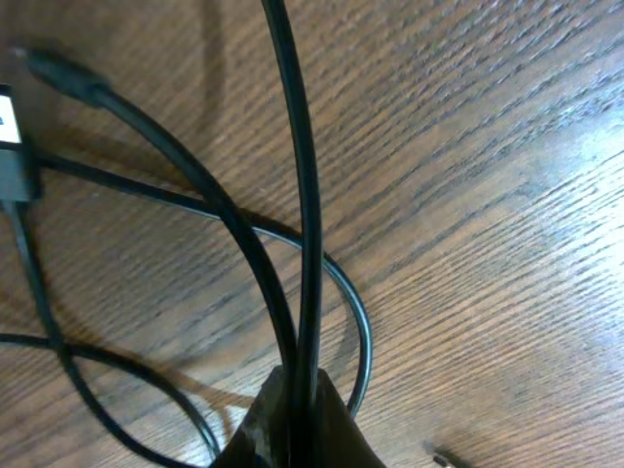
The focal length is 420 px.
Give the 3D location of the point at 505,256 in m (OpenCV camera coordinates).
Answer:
(0.049, 0.006, 0.108)

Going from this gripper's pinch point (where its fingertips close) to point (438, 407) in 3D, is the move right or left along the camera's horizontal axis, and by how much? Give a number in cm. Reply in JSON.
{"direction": "right", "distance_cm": 4.1}

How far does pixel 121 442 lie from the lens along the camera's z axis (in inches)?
5.90

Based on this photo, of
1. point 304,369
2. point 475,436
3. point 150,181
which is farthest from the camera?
point 475,436

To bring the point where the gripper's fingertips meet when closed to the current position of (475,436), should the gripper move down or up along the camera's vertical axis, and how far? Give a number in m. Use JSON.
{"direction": "down", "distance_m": 0.029}

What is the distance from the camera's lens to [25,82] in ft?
0.33

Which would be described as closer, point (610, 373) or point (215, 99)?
point (215, 99)

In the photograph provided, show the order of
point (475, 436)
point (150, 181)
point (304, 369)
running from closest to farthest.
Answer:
point (304, 369), point (150, 181), point (475, 436)

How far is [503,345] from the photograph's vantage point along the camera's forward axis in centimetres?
11.8

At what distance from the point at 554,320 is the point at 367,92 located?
0.08 meters

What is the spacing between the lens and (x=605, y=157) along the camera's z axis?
0.10 meters

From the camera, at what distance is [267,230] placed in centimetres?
11.0

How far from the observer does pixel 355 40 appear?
0.09 metres

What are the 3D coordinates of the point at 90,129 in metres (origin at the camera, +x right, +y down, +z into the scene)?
(-0.056, -0.026, 0.104)

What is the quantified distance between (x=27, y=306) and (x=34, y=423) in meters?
0.05

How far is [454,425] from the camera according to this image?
0.435 feet

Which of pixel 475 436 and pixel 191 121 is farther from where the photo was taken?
pixel 475 436

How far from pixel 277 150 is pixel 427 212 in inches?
1.56

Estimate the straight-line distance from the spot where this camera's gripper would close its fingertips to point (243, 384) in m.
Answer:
0.05

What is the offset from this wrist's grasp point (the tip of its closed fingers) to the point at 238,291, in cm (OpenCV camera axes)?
(-1.9, -1.8, 2.5)

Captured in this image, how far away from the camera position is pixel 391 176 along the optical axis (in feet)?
0.33

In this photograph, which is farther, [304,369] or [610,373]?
[610,373]

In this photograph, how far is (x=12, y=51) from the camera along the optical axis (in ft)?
0.32

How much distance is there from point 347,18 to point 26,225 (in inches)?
4.03

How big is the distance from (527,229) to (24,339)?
15.4cm

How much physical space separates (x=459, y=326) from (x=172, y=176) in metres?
0.09

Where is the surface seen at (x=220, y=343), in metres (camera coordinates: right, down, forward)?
(-0.028, 0.033, 0.128)
